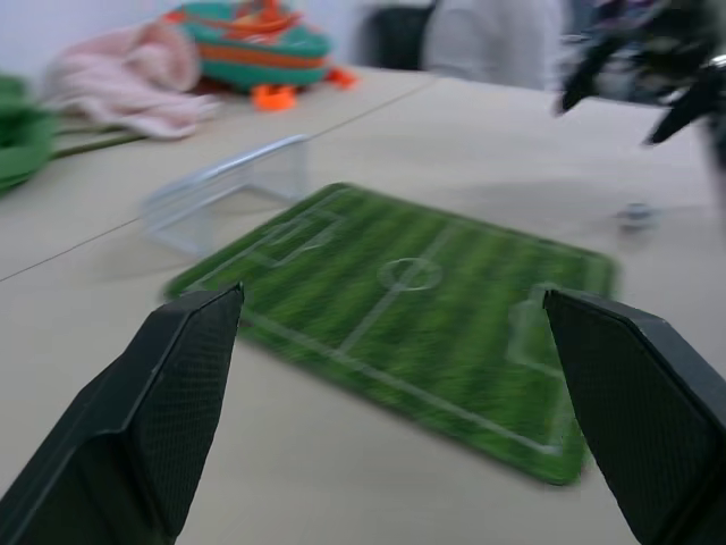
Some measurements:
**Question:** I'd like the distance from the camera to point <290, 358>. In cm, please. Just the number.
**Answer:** 21.9

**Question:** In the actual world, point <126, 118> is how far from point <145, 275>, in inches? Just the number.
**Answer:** 12.1

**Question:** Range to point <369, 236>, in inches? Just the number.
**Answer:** 12.6

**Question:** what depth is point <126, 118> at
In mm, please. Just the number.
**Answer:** 494

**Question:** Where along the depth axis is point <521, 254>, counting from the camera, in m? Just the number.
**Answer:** 0.304

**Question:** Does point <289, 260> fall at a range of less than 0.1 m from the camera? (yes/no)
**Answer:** No

